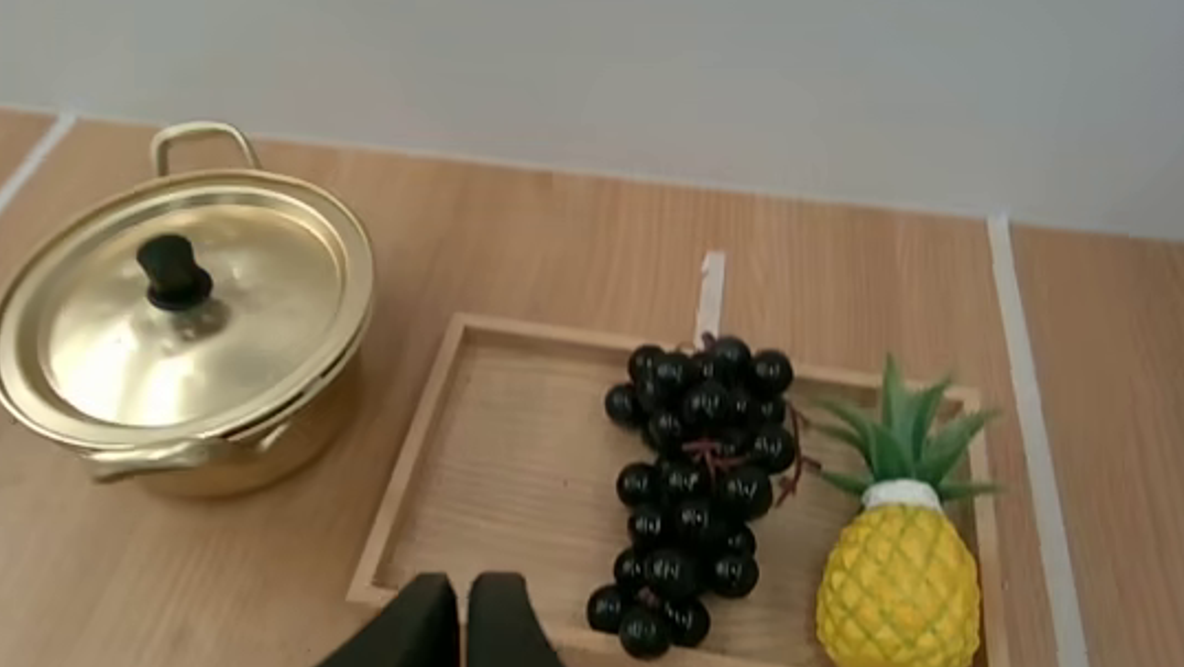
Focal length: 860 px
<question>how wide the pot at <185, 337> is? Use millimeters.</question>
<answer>Around 166 mm</answer>
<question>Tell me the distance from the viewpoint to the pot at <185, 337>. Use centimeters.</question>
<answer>Around 36.7 cm</answer>
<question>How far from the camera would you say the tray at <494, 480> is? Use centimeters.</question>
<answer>Around 40.0 cm</answer>
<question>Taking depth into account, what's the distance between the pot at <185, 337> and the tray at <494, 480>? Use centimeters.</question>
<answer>Around 15.0 cm</answer>
